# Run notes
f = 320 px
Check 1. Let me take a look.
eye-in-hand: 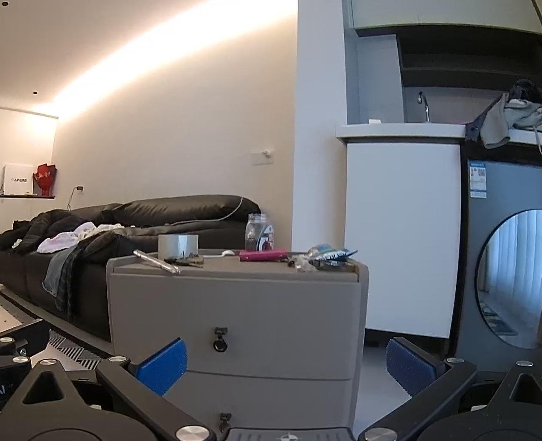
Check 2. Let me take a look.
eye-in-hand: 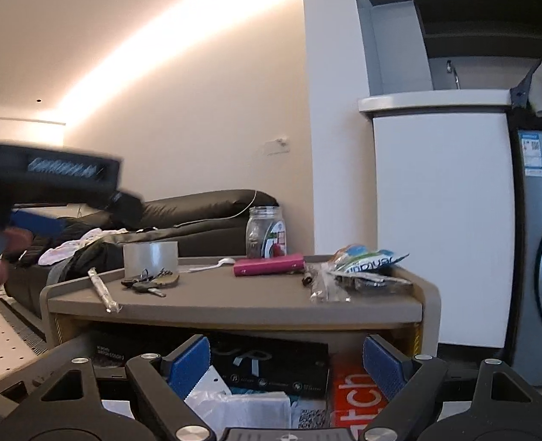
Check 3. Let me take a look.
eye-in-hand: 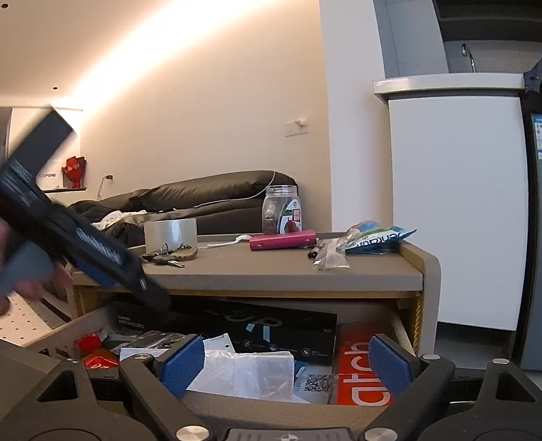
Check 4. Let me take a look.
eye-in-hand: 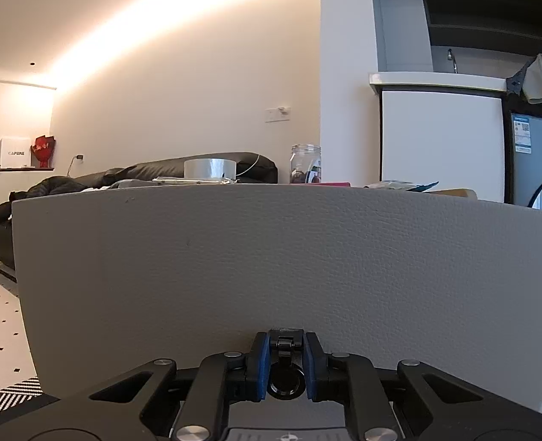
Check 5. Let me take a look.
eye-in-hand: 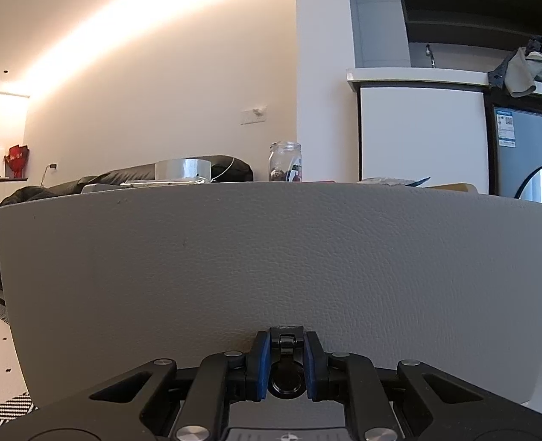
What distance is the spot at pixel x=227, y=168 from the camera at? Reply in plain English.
About 1.60 m from the camera.
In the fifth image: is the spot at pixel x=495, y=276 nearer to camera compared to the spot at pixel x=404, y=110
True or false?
true
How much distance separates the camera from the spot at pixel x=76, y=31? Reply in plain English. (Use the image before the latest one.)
It's about 2.79 m away.
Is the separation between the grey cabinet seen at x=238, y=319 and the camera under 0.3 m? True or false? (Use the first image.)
false
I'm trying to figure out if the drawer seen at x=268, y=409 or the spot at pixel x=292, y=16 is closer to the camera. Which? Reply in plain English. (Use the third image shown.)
The drawer seen at x=268, y=409, it seems.
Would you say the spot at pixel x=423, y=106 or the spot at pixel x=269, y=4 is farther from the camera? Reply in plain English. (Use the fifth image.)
The spot at pixel x=269, y=4, I'd say.
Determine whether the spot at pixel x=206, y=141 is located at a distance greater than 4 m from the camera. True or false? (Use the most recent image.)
false
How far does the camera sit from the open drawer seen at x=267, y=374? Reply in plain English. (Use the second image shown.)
About 0.29 m from the camera.
